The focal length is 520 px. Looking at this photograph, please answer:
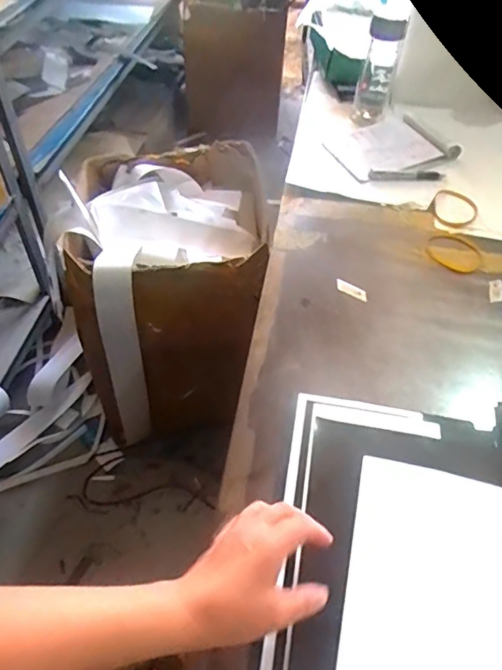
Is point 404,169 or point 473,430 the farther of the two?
point 404,169

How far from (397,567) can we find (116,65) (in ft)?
6.511

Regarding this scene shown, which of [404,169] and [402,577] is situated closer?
[402,577]

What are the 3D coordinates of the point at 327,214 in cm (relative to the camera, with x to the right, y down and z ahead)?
(12.2, -19.4, 84.5)

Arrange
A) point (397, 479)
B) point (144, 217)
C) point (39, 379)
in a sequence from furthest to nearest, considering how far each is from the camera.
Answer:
point (39, 379), point (144, 217), point (397, 479)

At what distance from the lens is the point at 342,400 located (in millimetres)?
607

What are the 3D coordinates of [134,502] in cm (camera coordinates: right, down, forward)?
(-31.8, 45.7, 143.4)

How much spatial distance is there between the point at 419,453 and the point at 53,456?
118.2 cm

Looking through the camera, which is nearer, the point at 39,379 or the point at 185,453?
the point at 185,453

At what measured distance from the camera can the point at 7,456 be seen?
1468 millimetres

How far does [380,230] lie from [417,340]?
225mm

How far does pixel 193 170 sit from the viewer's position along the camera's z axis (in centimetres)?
150.9

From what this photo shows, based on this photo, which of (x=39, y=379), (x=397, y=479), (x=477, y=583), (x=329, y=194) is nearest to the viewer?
(x=477, y=583)

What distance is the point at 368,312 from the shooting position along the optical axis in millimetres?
703

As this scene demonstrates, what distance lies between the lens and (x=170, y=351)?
50.28 inches

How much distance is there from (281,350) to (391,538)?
25.4 cm

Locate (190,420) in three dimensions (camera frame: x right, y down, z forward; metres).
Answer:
(-0.160, 0.226, 1.388)

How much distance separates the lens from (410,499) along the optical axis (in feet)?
1.725

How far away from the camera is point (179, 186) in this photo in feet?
4.718

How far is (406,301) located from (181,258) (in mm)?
693

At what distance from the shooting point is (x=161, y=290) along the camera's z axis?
45.74 inches

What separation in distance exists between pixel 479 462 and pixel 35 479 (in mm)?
1256

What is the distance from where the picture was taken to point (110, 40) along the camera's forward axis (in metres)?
2.009
